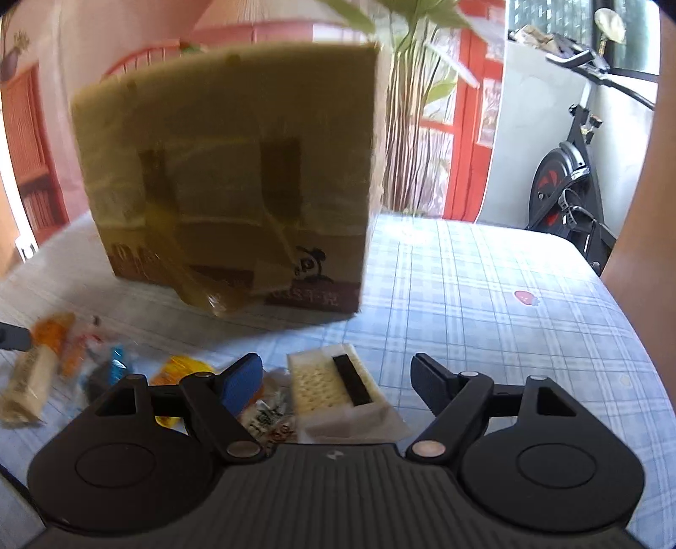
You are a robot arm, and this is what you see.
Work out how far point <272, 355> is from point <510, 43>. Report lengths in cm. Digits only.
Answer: 160.4
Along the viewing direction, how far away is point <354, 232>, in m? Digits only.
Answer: 0.228
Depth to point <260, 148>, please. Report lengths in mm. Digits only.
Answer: 196
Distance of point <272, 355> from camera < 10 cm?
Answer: nope
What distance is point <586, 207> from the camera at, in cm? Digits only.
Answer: 80.7
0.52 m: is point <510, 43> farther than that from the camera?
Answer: yep
